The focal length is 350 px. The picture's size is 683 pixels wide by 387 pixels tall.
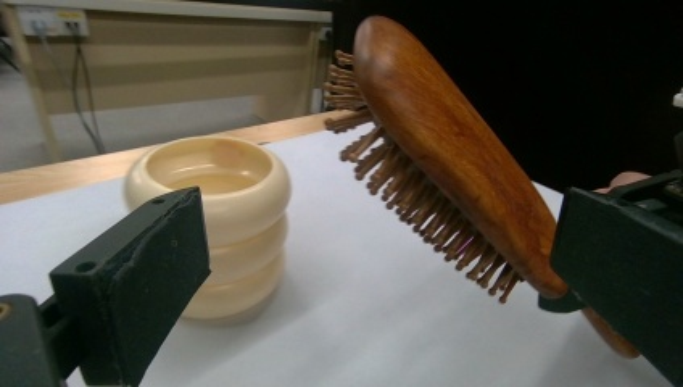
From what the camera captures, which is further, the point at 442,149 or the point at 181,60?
the point at 181,60

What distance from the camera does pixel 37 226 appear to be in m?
0.296

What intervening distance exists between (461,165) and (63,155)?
1712 millimetres

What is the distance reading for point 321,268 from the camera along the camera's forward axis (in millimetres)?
303

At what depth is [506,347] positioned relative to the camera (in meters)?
0.260

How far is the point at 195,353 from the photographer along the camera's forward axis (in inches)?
8.77

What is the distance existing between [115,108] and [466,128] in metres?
1.575

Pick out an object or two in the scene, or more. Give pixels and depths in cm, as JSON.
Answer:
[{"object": "cup", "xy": [218, 218], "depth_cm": 19.7}]

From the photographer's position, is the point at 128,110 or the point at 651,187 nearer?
the point at 651,187

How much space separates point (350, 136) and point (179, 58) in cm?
117.8

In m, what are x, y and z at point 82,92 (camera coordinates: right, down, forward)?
(-0.945, -0.369, 1.267)

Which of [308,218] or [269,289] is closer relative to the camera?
[269,289]

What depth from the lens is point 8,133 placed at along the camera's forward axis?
1.769m

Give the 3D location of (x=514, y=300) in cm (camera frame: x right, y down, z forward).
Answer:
(15.0, 9.3, 30.1)

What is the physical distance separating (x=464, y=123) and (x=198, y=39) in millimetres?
1559

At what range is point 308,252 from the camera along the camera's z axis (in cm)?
31.8

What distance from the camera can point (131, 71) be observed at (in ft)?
4.344

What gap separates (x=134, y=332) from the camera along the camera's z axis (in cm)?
6.2
